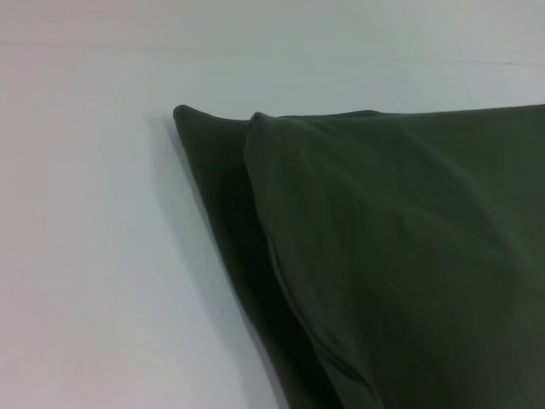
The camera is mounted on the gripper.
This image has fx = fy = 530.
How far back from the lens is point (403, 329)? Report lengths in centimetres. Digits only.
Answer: 24.4
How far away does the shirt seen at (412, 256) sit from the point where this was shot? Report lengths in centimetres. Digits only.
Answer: 27.3
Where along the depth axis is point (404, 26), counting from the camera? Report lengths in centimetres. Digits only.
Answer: 46.1
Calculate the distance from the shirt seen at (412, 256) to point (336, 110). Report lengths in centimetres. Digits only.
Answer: 12.1
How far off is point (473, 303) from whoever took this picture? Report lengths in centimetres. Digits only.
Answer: 26.6
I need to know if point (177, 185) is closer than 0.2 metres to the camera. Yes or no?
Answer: No.
